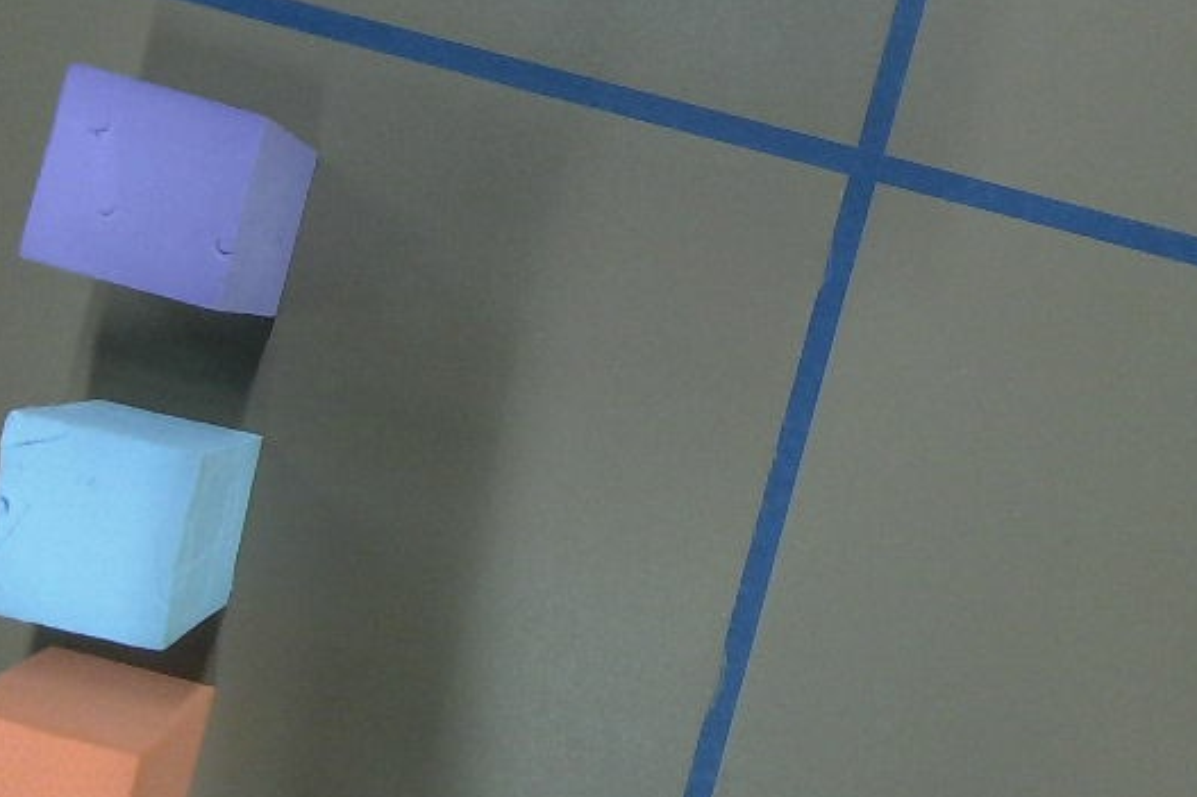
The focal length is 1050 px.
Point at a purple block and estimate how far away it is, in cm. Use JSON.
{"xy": [173, 194], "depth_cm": 31.0}
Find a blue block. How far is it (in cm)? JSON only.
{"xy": [116, 518], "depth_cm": 31.5}
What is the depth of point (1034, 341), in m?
0.38
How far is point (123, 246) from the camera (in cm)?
31.1
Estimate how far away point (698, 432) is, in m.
0.38
